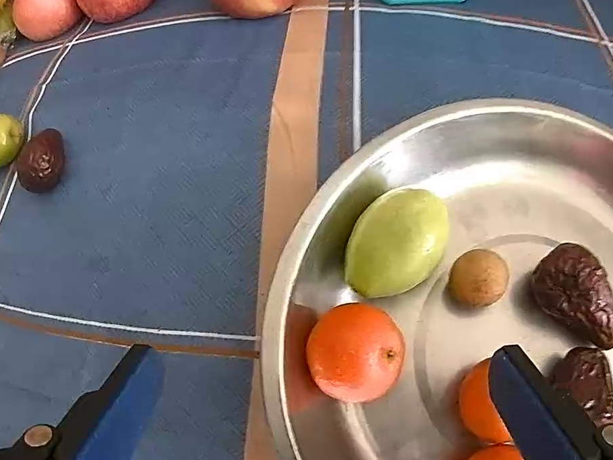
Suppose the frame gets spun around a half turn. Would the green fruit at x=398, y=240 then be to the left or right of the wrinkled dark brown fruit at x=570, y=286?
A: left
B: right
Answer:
B
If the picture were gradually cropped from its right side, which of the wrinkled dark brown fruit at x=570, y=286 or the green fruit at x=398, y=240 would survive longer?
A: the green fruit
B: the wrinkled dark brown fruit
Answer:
A
